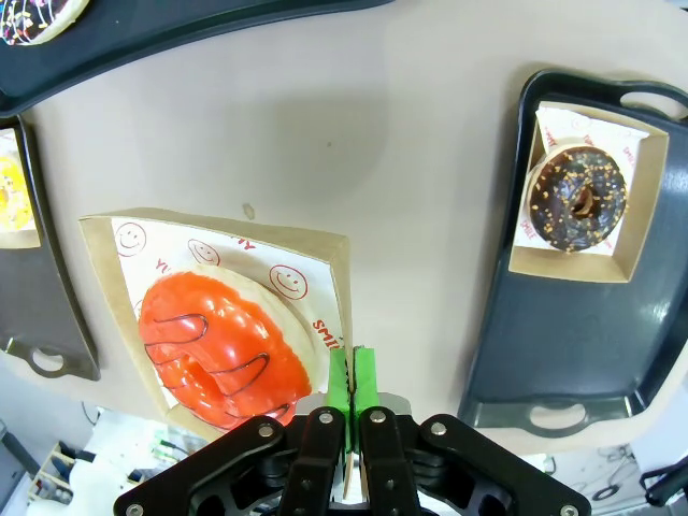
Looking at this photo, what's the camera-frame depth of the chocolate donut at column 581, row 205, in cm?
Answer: 27.9 centimeters
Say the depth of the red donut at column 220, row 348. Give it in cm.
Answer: 13.3 centimeters
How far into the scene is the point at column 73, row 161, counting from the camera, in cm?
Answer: 33.5 centimeters
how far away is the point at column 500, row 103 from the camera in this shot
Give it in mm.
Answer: 277 millimeters
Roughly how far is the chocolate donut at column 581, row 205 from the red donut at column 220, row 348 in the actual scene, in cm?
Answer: 28.9 centimeters
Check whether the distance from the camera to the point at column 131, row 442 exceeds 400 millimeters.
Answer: Yes
